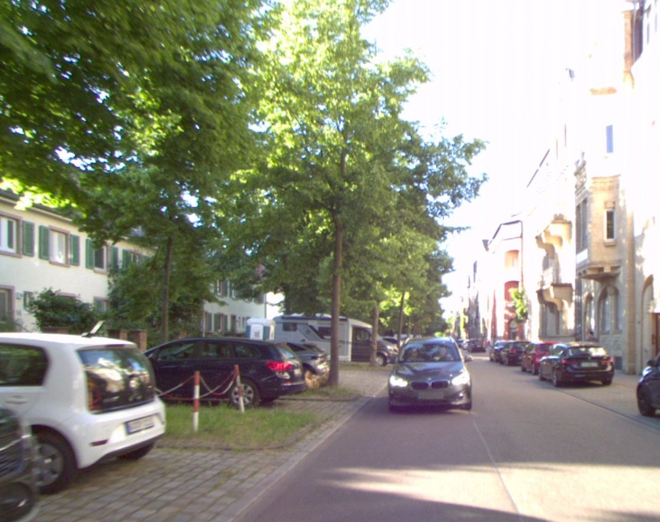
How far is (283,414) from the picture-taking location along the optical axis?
11461 millimetres

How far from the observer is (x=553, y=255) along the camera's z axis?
107 feet

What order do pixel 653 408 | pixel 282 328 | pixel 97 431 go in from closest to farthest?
pixel 97 431 → pixel 653 408 → pixel 282 328

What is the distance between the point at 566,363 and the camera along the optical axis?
15437 millimetres

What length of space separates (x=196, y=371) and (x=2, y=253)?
14750 millimetres

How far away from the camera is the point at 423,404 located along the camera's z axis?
10645mm

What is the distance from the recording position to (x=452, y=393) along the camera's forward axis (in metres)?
10.4

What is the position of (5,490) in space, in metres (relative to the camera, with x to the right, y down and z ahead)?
(-2.05, 1.52, 3.80)

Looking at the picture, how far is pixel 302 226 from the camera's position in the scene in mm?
15139

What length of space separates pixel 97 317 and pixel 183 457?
52.5ft

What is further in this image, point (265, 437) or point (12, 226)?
point (12, 226)

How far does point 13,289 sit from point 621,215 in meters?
23.9

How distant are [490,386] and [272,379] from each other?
9.69m

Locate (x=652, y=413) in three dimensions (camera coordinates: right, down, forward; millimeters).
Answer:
(6022, 2796, 8810)

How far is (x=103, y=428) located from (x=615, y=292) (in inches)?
832

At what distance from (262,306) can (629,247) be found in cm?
3691

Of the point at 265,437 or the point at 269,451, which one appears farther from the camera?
the point at 265,437

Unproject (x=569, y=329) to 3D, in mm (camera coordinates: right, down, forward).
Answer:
(13955, 3880, 28906)

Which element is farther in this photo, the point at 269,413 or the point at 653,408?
the point at 269,413

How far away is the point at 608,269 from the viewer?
67.0ft

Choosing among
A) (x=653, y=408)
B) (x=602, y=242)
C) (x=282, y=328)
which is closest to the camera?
(x=653, y=408)

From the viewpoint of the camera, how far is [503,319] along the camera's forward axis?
202ft

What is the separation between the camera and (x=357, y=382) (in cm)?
1944
